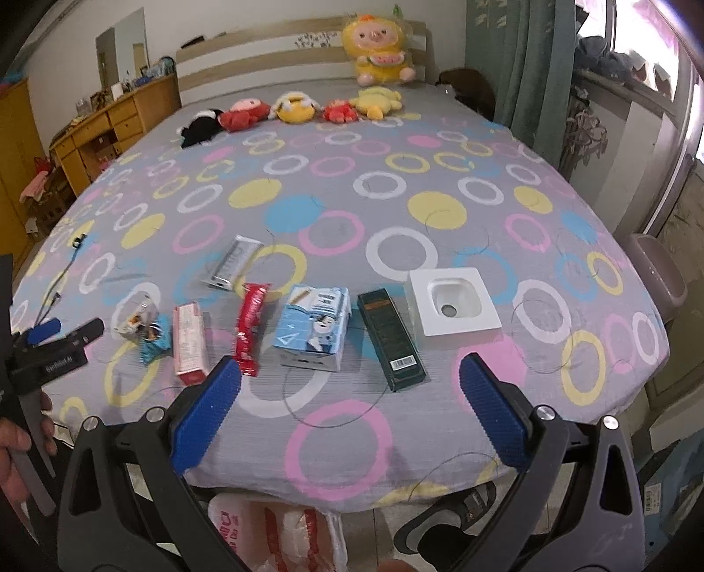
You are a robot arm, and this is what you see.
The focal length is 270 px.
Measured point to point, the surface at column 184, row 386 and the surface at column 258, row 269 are 0.191 m apart.
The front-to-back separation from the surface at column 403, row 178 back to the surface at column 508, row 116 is 0.458 m.
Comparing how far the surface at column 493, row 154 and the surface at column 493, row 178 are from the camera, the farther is the surface at column 493, row 154.
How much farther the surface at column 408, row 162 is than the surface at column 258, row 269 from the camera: 0.209 m.
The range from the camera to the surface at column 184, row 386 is 0.248 m.
